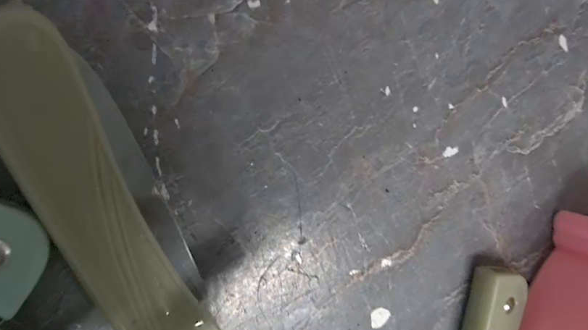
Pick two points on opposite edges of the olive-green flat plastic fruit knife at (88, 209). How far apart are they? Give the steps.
Real size ≈ 2.7 cm
Edge pixels: (49, 233), (151, 171)
Size in the image = √((151 − 49)² + (233 − 171)²) = 119 px
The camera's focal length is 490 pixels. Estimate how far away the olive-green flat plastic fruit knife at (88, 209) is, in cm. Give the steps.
Depth = focal length × real size / size in the image = 490 × 2.7 / 119 = 11.1 cm
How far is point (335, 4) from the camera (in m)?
0.136
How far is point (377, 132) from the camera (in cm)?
14.7
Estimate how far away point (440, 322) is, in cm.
16.7
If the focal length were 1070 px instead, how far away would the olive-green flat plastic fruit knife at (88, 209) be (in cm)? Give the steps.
Depth = focal length × real size / size in the image = 1070 × 2.7 / 119 = 24.3 cm
